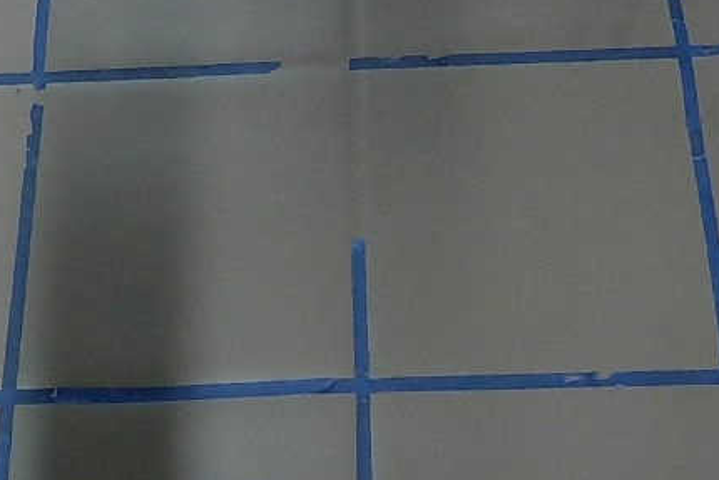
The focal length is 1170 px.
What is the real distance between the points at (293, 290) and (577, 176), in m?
0.218
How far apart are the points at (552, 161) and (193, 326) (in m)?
0.281
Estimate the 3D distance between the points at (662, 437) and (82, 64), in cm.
49.6
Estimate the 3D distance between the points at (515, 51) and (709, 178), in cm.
16.6
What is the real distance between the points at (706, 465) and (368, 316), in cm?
23.8
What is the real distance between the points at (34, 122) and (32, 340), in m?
0.164
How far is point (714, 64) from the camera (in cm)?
86.6
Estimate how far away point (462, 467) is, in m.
0.760
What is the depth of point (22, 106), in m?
0.886
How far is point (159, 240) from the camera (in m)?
0.836
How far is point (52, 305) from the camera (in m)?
0.821
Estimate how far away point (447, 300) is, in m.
0.804
